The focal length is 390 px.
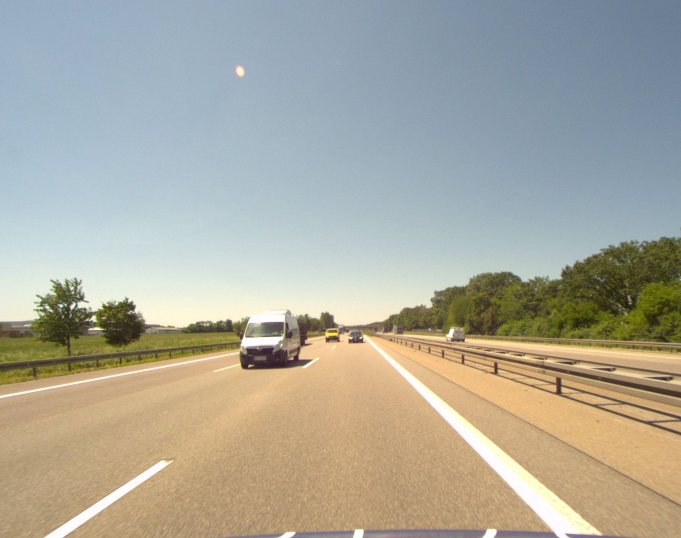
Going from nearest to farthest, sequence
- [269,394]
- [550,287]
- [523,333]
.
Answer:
1. [269,394]
2. [523,333]
3. [550,287]

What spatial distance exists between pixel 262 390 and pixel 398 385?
12.9 ft

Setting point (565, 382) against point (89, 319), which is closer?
point (565, 382)

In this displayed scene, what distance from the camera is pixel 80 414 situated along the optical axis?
28.3 ft

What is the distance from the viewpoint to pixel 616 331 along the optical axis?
38272 millimetres

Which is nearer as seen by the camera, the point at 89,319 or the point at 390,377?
the point at 390,377

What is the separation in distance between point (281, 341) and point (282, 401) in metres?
8.38

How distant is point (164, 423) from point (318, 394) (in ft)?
12.3

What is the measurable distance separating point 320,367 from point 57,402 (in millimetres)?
9510

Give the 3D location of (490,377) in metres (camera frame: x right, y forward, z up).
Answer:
(4.84, 11.97, -3.49)

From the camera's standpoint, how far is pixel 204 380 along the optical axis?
14.2m

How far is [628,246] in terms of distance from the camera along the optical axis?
55821 mm

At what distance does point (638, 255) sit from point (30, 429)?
63.7m

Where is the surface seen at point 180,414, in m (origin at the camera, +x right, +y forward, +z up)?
(-3.41, 8.07, -3.09)

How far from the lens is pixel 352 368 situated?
16073 millimetres

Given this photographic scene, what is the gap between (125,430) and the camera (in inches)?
270

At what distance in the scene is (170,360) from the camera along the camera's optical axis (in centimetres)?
2632

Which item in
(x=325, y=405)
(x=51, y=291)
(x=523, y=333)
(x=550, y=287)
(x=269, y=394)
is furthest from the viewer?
(x=550, y=287)

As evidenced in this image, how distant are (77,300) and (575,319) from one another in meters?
49.4

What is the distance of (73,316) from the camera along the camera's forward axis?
87.1 ft

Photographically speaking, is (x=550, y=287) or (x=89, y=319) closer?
(x=89, y=319)

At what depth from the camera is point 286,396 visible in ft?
32.2

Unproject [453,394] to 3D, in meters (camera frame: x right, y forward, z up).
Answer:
(2.82, 9.22, -3.11)
